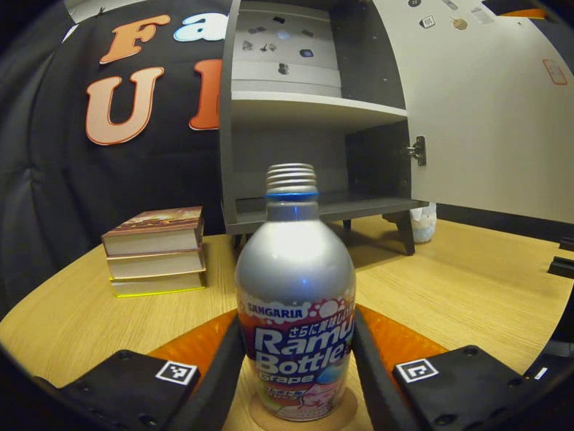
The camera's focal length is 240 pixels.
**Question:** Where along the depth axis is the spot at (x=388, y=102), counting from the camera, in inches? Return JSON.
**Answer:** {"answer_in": 16.6}

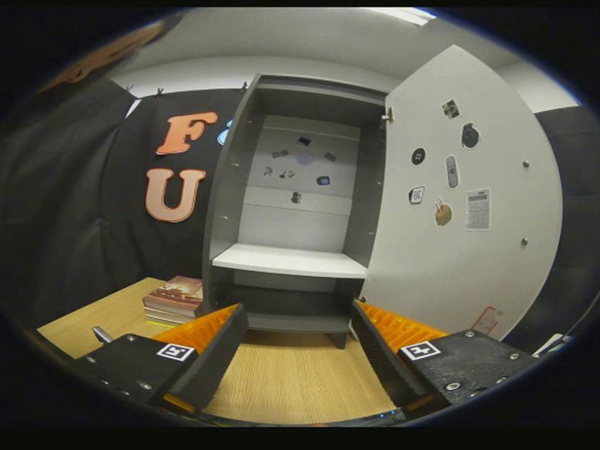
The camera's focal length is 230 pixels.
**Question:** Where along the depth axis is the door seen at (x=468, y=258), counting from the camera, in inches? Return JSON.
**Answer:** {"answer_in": 8.0}

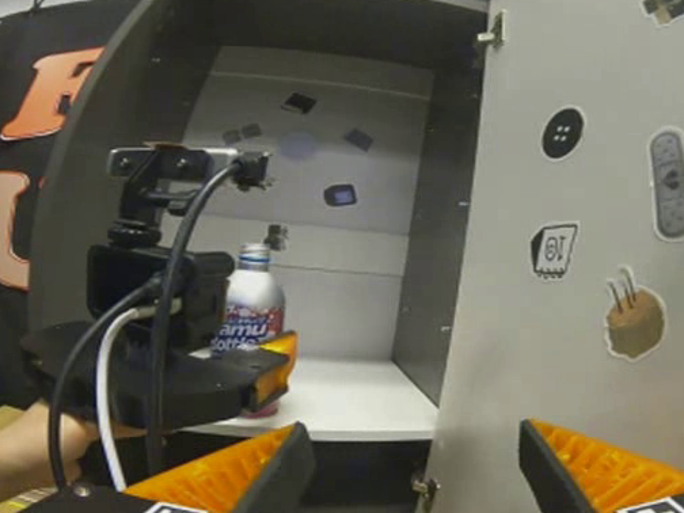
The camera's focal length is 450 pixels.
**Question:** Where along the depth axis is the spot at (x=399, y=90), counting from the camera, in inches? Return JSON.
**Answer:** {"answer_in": 26.9}

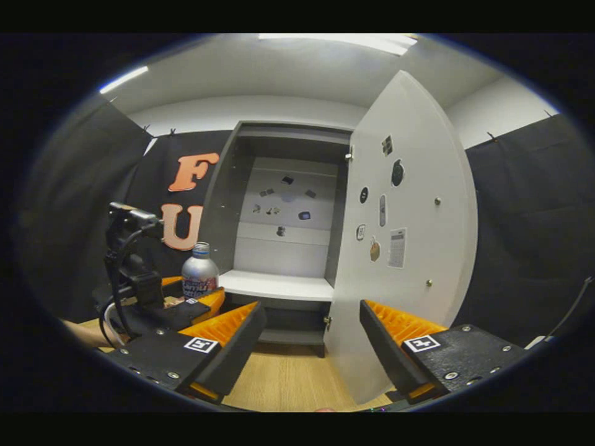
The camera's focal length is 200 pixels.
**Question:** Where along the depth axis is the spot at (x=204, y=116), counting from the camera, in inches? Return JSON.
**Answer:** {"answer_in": 54.0}

